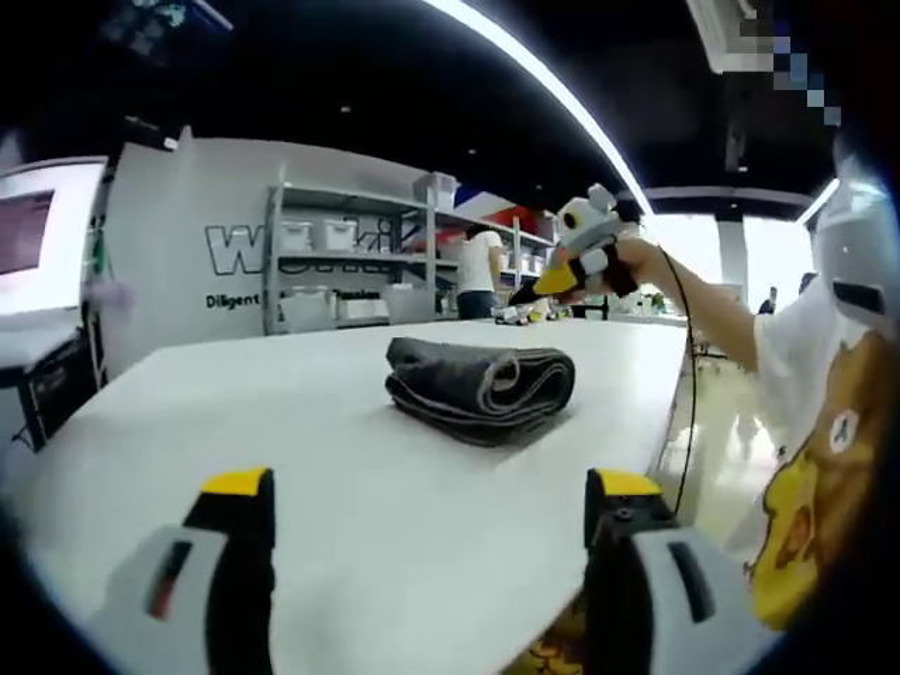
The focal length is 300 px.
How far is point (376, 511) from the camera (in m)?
0.169
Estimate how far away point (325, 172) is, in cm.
260.2
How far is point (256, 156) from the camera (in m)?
2.054
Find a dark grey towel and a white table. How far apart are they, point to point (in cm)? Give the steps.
Dark grey towel: at (478, 383), depth: about 25.2 cm
White table: at (281, 408), depth: about 33.9 cm
Difference across the image: about 24.7 cm
Depth difference = 33.9 - 25.2 = 8.7 cm
Total distance = sqrt(difference across the image^2 + depth difference^2) = sqrt(24.7^2 + 8.7^2) = 26.2 cm
